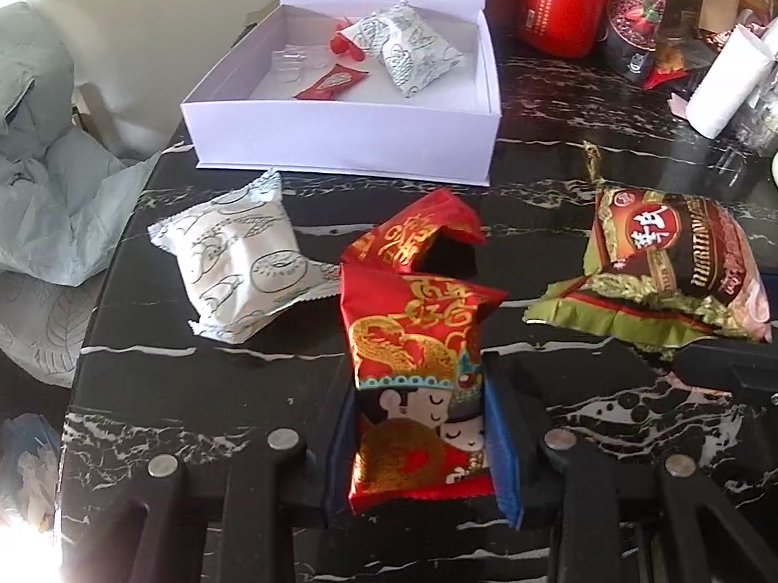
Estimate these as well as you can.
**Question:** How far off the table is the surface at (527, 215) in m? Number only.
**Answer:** 0.000

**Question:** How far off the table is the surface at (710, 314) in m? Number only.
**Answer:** 0.106

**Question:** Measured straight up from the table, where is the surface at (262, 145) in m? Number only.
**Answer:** 0.024

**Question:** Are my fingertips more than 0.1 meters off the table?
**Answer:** no

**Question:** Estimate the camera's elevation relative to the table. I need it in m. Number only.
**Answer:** 0.194

